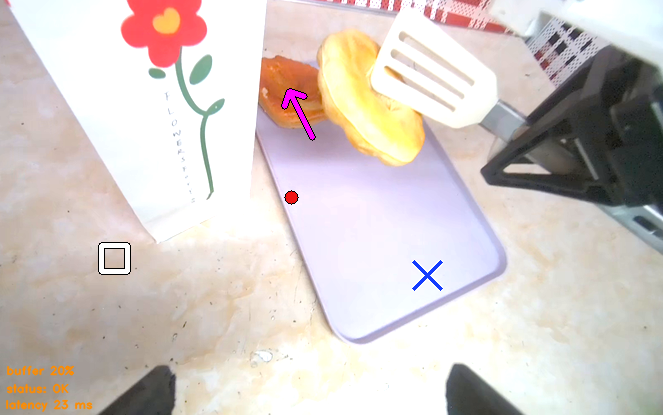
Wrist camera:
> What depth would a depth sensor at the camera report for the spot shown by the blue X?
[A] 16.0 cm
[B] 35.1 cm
[B]
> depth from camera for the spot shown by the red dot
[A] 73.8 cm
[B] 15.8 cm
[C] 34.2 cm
[C]
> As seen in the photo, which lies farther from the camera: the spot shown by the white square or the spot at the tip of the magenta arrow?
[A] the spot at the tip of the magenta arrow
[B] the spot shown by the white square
[A]
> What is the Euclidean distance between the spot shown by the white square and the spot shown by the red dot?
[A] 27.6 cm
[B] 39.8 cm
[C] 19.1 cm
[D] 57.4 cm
[C]
